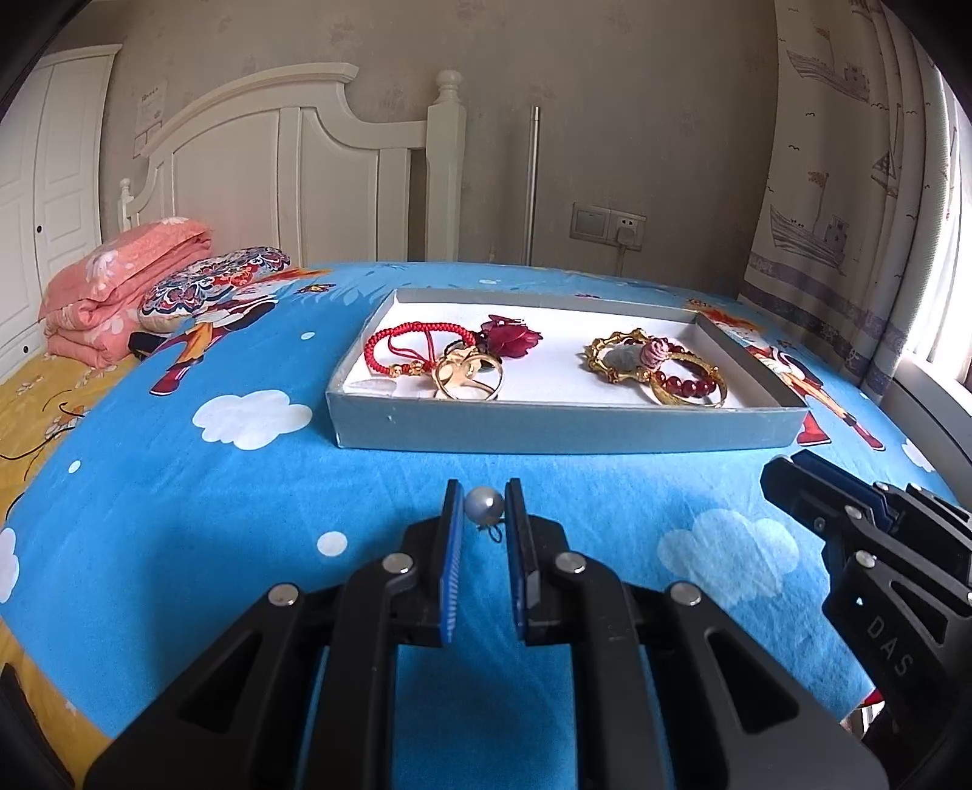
Within the frame, could more equal-width items be lined up side by side to the left of the patterned pillow at 194,289 than to its right? no
To tow the patterned pillow at 194,289 closer to the centre of the photo, which side of it should the rope be tied to, right or left? right
